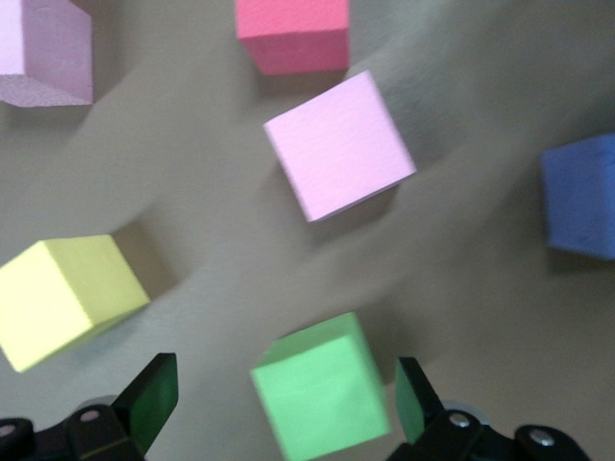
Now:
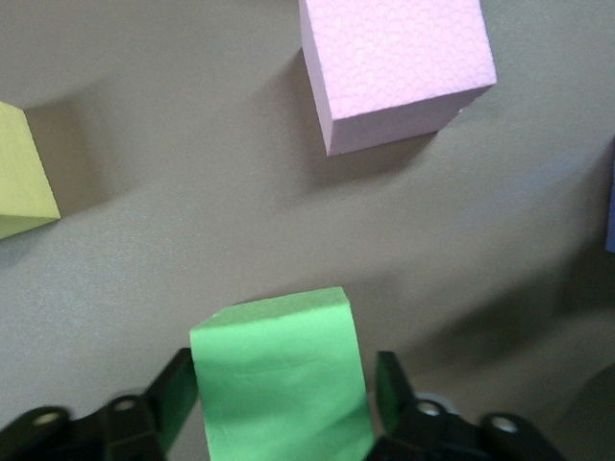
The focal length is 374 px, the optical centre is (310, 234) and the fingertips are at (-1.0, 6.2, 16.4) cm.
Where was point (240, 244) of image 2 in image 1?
[274, 295]
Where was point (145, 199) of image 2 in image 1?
[202, 276]
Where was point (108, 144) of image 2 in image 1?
[169, 244]
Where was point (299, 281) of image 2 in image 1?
[322, 313]
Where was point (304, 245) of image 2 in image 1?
[319, 287]
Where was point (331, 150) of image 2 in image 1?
[322, 219]
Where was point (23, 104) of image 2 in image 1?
[108, 230]
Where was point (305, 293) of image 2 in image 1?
[327, 321]
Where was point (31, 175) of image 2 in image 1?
[126, 279]
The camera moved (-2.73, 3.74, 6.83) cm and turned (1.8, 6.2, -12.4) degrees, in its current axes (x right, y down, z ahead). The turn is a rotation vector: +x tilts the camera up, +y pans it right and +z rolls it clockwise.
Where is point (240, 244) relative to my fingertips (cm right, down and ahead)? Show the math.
Match in image 1: (274, 295)
Lens distortion: small
Without the rotation = (274, 295) rotated by (-1.8, -6.2, 12.4) degrees = (219, 294)
Parallax in y = 294 - 244 = 50 px
Pixels from centre = 294 - 234 = 60 px
Depth = (focal length * move down - pixels from centre * move ahead) / parallax = (374 * 3.74 - 60 * 6.83) / 50 = (1398.76 - 409.8) / 50 = 988.96 / 50 = 19.8 cm
Right of the camera = (x - centre x) * depth / focal length = (240 - 310) * 19.8 / 374 = -3.7 cm
Down from the camera = (y - centre y) * depth / focal length = (244 - 234) * 19.8 / 374 = 0.5 cm
From the fingertips = (right, down, depth) - fingertips = (-3.7, 0.5, 19.8) - (-1.0, 6.2, 16.4) = (-2.7, -5.7, 3.4) cm
Is that point where the fingertips would close? no
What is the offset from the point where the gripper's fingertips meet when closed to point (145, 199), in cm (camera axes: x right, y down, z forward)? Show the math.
Match in image 1: (202, 276)
Lens distortion: small
Without the rotation = (202, 276) rotated by (-1.8, -6.2, 12.4) degrees = (148, 260)
Parallax in y = 260 - 199 = 61 px
Pixels from centre = 260 - 234 = 26 px
Depth = (focal length * move down - pixels from centre * move ahead) / parallax = (374 * 3.74 - 26 * 6.83) / 61 = (1398.76 - 177.58) / 61 = 1221.18 / 61 = 20.0 cm
Right of the camera = (x - centre x) * depth / focal length = (145 - 310) * 20.0 / 374 = -8.8 cm
Down from the camera = (y - centre y) * depth / focal length = (199 - 234) * 20.0 / 374 = -1.9 cm
From the fingertips = (right, down, depth) - fingertips = (-8.8, -1.9, 20.0) - (-1.0, 6.2, 16.4) = (-7.8, -8.1, 3.6) cm
Is that point where the fingertips would close? no
